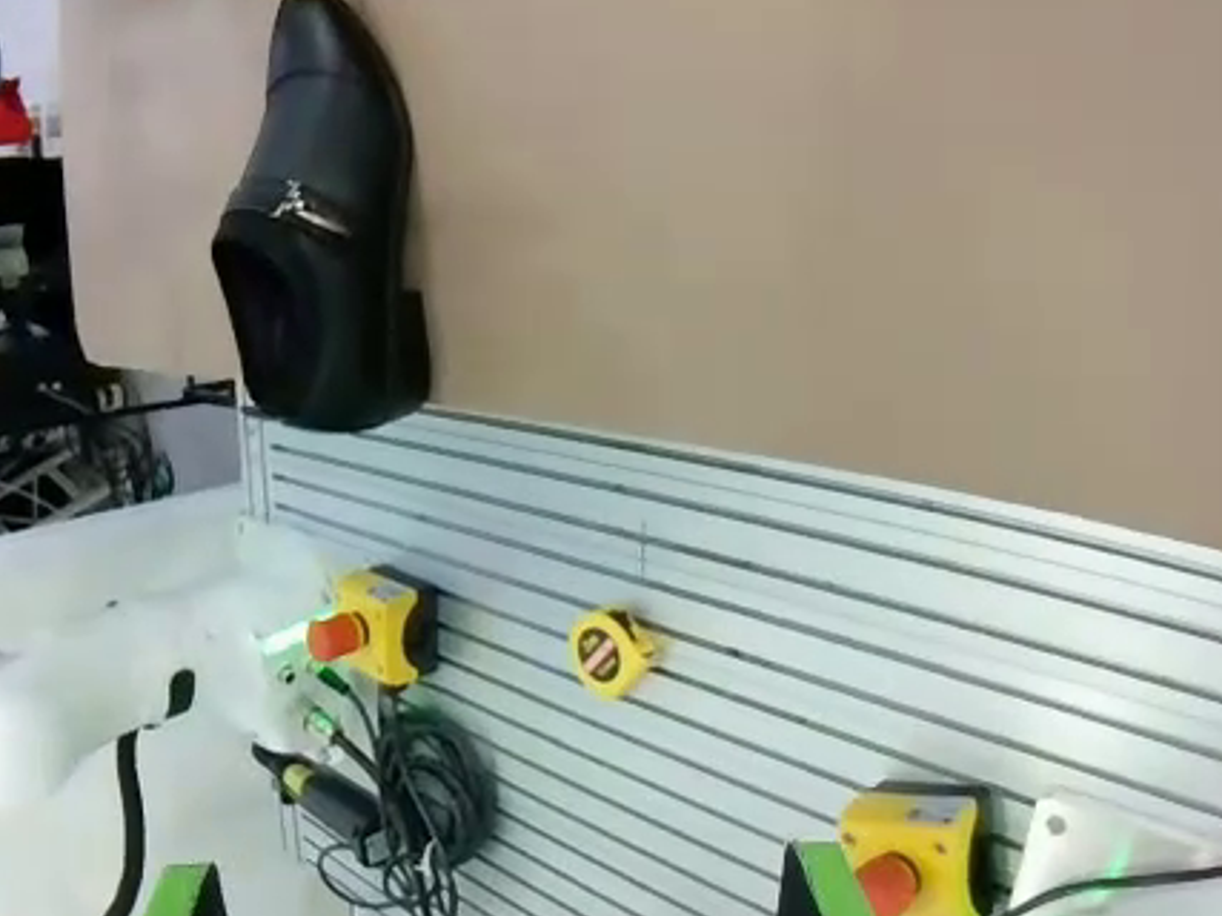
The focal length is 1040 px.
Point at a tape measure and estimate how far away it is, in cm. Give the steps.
Position in the image: (611, 645)
Opposite edges: (579, 622), (636, 679)
Apparent span = √((636 - 579)² + (679 - 622)²) = 81 px
True span ≈ 5.6 cm
Depth = focal length · true span / apparent span = 1040 · 5.6 / 81 = 71.9 cm
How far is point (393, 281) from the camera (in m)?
0.560
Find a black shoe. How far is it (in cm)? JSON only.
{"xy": [330, 330], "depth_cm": 54.1}
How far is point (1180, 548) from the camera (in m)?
0.427
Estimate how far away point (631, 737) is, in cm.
74.0
